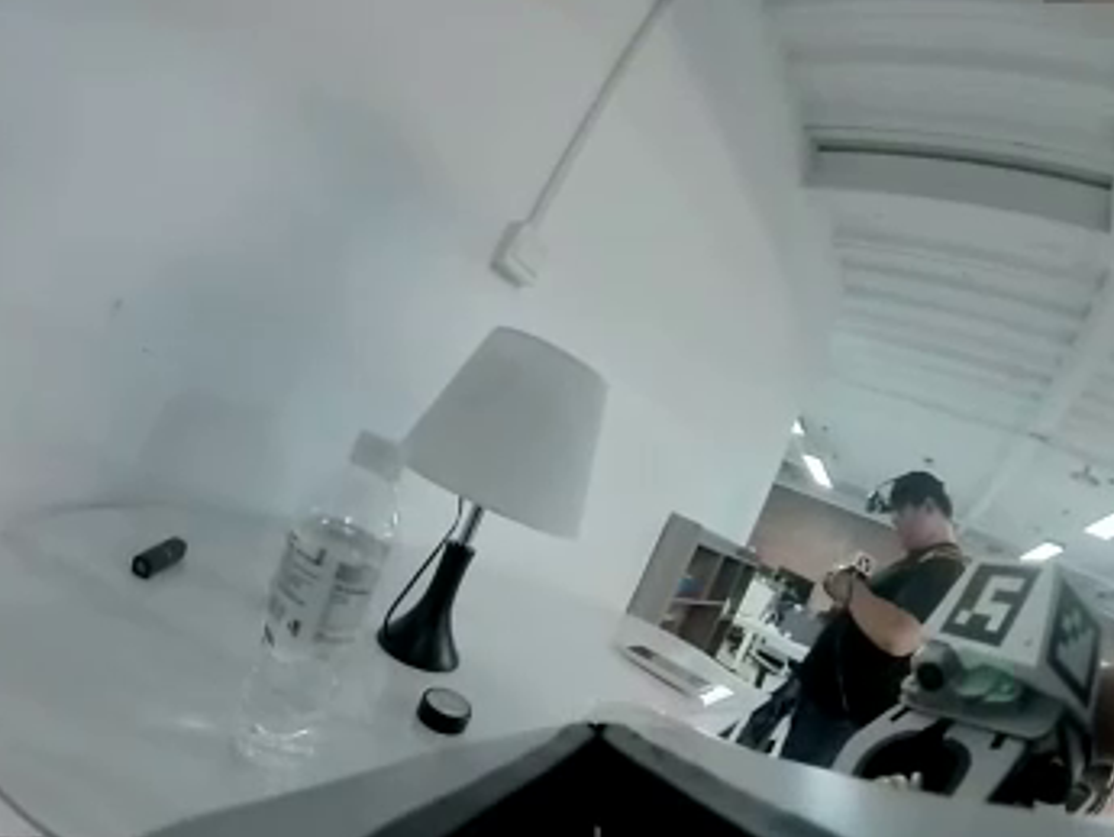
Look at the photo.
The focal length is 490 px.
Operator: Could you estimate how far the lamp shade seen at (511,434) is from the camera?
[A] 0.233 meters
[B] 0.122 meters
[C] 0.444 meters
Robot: [C] 0.444 meters
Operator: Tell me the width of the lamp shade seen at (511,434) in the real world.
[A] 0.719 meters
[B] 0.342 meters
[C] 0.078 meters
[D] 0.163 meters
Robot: [D] 0.163 meters
